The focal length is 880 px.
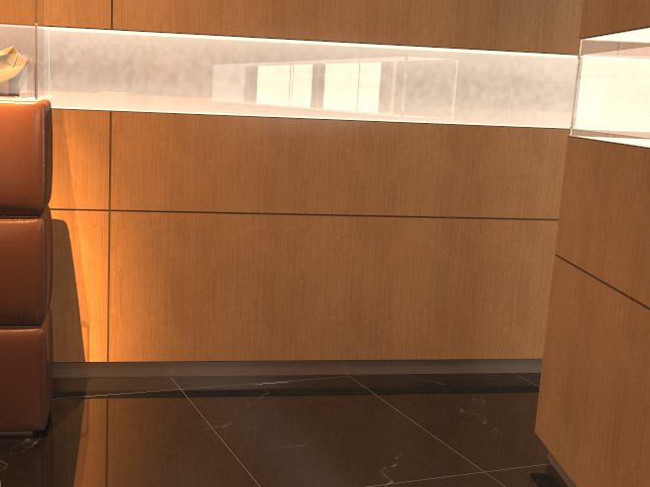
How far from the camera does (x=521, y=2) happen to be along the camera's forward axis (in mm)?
4886

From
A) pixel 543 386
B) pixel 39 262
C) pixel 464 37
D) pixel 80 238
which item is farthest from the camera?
pixel 464 37

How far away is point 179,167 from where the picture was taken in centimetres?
459

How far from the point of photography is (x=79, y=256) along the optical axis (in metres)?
4.55

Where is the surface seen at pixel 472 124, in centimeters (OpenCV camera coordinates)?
(81, -65, 495)

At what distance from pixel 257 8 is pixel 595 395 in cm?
253

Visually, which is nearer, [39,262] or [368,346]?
[39,262]

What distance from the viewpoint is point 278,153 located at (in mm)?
4707

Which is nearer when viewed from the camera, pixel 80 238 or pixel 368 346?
pixel 80 238

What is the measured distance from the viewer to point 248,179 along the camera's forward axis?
185 inches

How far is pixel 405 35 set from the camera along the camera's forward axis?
4761 mm

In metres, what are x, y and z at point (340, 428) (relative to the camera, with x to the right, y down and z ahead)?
(0.08, 0.90, 4.24)

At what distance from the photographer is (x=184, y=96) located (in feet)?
14.9

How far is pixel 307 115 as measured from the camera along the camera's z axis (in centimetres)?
472

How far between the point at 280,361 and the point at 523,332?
1441 millimetres

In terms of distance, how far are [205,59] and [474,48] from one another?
1460 millimetres

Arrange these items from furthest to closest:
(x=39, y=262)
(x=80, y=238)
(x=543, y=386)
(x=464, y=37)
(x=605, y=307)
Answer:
(x=464, y=37), (x=80, y=238), (x=543, y=386), (x=39, y=262), (x=605, y=307)

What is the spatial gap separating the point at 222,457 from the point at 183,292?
1.17 metres

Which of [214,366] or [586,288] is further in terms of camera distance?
[214,366]

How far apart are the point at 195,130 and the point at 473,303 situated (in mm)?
1877

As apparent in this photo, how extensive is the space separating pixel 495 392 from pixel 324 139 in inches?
66.6

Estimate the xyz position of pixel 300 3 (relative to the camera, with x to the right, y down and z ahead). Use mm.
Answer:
(-131, -1243, 4599)

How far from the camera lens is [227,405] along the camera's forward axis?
4.45 meters
